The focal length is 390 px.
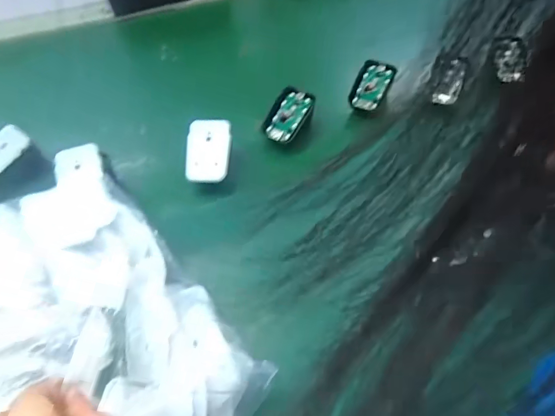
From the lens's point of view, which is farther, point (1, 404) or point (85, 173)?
point (85, 173)

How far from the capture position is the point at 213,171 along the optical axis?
1.354 ft

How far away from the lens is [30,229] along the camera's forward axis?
1.099 feet

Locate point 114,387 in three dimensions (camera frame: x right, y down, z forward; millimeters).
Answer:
(-123, 136, 307)

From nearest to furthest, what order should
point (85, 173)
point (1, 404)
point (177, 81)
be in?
point (1, 404) < point (85, 173) < point (177, 81)

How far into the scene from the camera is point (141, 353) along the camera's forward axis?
309mm

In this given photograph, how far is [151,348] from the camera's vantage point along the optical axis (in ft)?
1.009

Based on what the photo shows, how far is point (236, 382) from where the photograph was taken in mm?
284

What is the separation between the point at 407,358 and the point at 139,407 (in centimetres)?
21.5

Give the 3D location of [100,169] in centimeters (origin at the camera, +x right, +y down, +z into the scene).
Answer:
(-17.4, -3.8, 40.1)

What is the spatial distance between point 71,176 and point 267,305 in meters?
0.230

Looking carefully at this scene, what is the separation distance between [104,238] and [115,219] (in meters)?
0.021

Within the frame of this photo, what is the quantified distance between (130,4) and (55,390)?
1.946 ft

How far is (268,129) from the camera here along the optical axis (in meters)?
0.456

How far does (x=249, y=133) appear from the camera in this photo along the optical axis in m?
0.689

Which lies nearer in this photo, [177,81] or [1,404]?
[1,404]

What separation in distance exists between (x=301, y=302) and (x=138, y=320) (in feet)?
0.469

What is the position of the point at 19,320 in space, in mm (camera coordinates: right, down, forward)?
(-188, 83, 302)

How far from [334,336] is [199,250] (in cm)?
15.4

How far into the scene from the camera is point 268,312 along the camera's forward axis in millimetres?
362

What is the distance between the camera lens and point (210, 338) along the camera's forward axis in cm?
30.0

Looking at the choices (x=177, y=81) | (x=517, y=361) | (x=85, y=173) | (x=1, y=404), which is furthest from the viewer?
(x=177, y=81)
